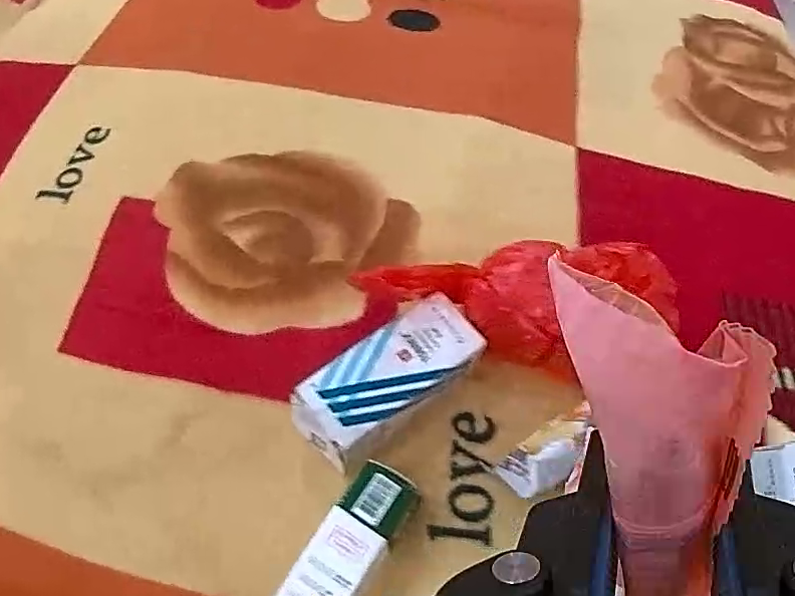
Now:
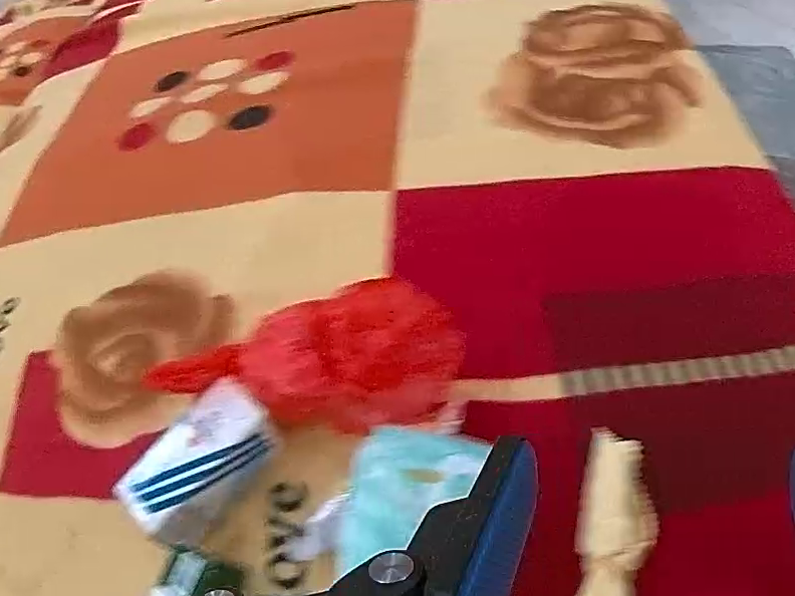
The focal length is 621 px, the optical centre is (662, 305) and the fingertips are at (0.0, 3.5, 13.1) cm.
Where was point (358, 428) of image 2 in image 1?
[567, 372]
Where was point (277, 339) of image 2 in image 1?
[528, 274]
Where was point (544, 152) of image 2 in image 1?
[711, 154]
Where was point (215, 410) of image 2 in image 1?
[430, 328]
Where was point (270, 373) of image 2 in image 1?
[515, 306]
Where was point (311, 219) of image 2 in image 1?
[494, 150]
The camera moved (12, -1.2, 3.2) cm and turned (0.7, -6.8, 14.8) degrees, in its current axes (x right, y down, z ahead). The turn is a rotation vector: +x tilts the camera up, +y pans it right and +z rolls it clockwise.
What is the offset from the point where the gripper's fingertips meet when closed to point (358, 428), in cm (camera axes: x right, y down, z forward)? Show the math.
Same point in image 1: (567, 372)
Lens distortion: too large to triangulate
Estimated depth ≈ 20.9 cm
Right of the camera ≈ -11.3 cm
Down from the camera ≈ 4.6 cm
From the fingertips = (right, down, depth) − fingertips = (-11.3, 4.6, 20.9) − (0.0, 3.5, 13.1) = (-11.3, 1.1, 7.8) cm
Is that point where the fingertips would close? no
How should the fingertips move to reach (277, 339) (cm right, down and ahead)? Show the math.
Same point in image 1: (528, 274)
Lens distortion: too large to triangulate
Estimated depth ≈ 19.7 cm
Right of the camera ≈ -14.2 cm
Down from the camera ≈ 1.3 cm
From the fingertips = (right, down, depth) − fingertips = (-14.2, 1.3, 19.7) − (0.0, 3.5, 13.1) = (-14.2, -2.2, 6.6) cm
Is that point where the fingertips would close? no
